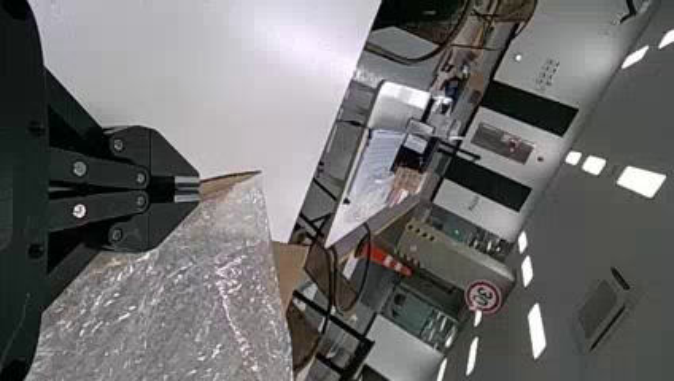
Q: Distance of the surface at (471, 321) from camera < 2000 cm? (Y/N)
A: Y
